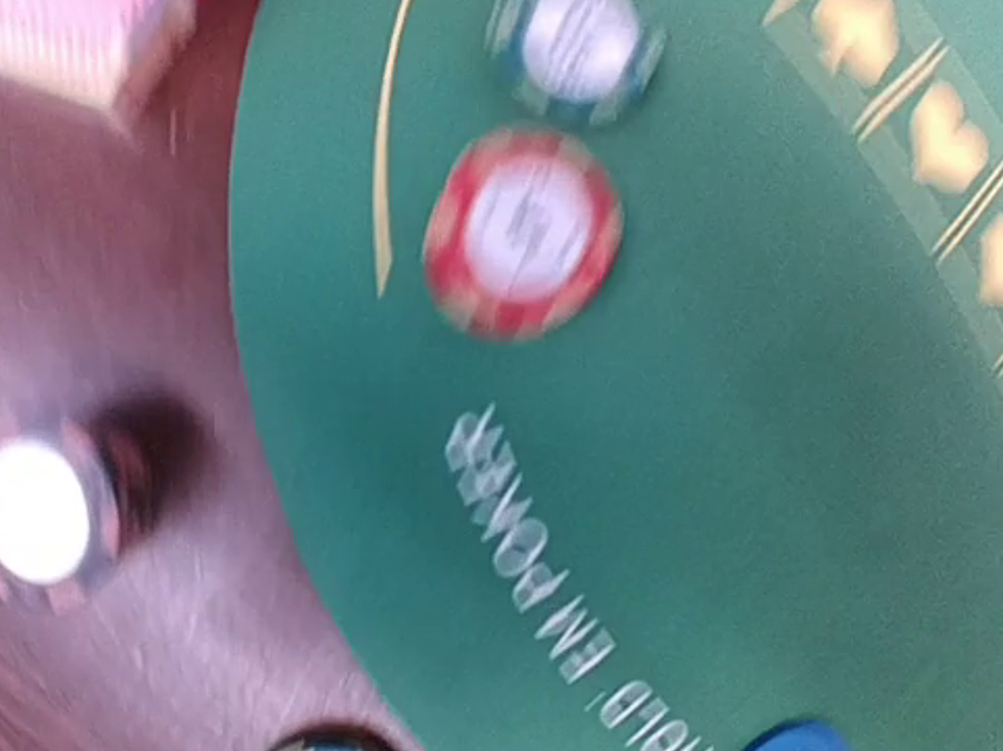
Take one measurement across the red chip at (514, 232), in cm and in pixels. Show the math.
Physical span ≈ 4.0 cm
Endpoints: (442, 196), (604, 277)
Apparent span = √((604 - 442)² + (277 - 196)²) = 181 px
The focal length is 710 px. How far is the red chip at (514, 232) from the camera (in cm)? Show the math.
Depth = focal length · physical span / apparent span = 710 · 4.0 / 181 = 15.7 cm
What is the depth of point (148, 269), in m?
0.16
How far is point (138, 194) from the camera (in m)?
0.16
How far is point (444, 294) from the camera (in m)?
0.16
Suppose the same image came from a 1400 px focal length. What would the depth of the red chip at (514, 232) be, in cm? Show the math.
Depth = focal length · physical span / apparent span = 1400 · 4.0 / 181 = 30.9 cm
